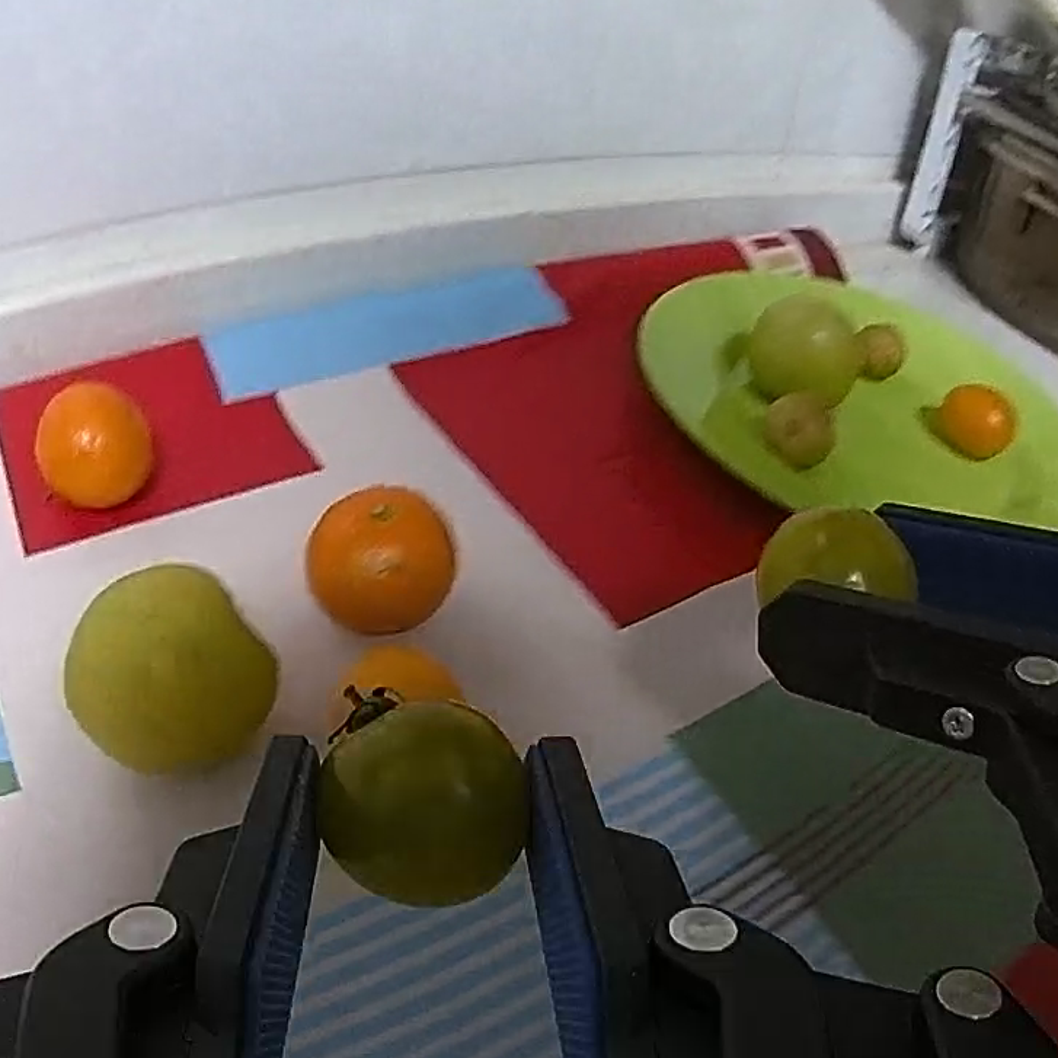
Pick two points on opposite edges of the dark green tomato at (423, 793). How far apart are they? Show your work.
Real size ≈ 2.9 cm
Edge pixels: (407, 906), (438, 693)
Apparent size = √((438 − 407)² + (906 − 693)²) = 215 px
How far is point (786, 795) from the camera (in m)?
0.216
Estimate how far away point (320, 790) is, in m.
0.113
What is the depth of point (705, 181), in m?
0.440
